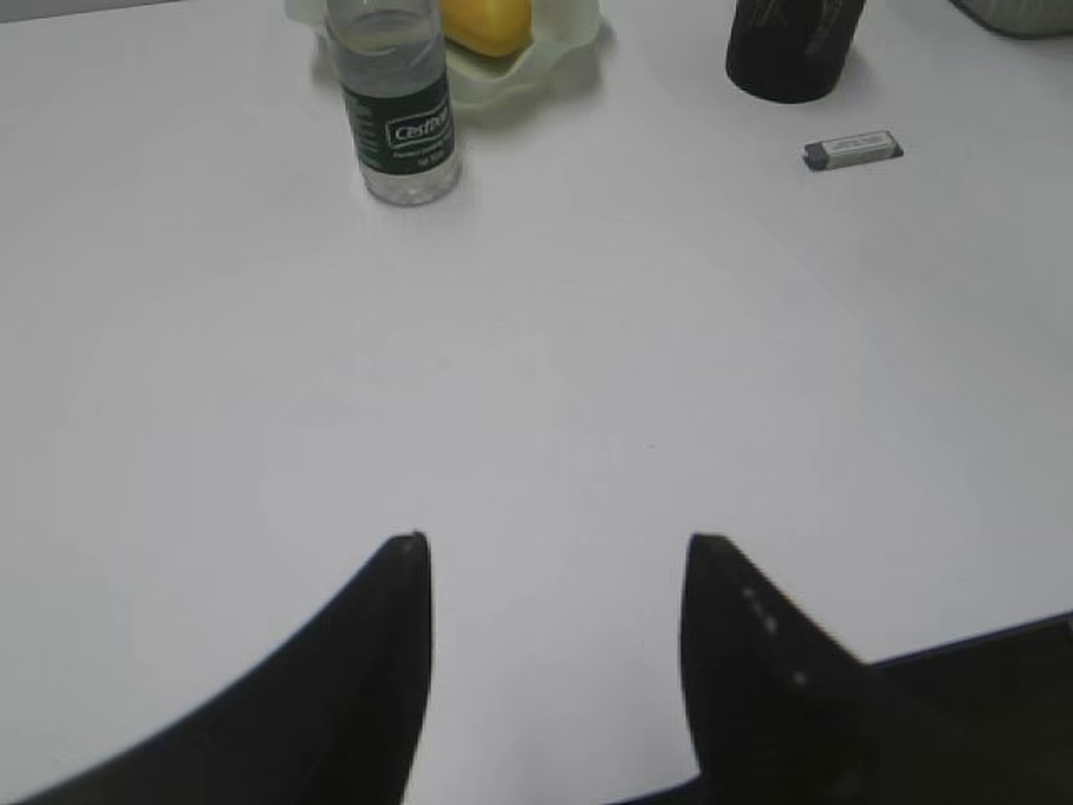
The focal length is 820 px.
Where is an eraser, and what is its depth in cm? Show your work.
Position in the image: (852, 151)
Edge pixels: (803, 159), (897, 142)
Span in pixels = sqrt((897 - 803)**2 + (159 - 142)**2) = 96 px
True span ~ 6.0 cm
Depth = focal length * true span / span in pixels = 820 * 6.0 / 96 = 51.2 cm
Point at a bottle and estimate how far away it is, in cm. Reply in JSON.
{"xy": [401, 119], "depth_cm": 44.3}
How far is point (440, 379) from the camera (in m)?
0.42
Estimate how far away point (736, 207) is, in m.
0.49
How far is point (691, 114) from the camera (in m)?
0.54
